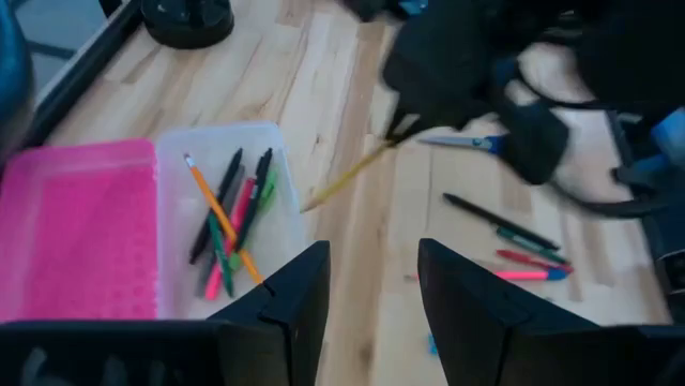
Turned upside down by a half turn, would the image show the dark pencil located at column 457, row 202 in its right half?
1) yes
2) no
2) no

Suppose a light puff of air blows the yellow pencil located at column 215, row 205 slightly toward the camera's right. Do the yellow pencil located at column 215, row 205 and the dark pencil located at column 457, row 202 end up closer together or further apart?
1) further apart
2) closer together
2) closer together

Would nudging the camera leftward bring the yellow pencil located at column 215, row 205 closer to the middle of the view?
1) yes
2) no
1) yes

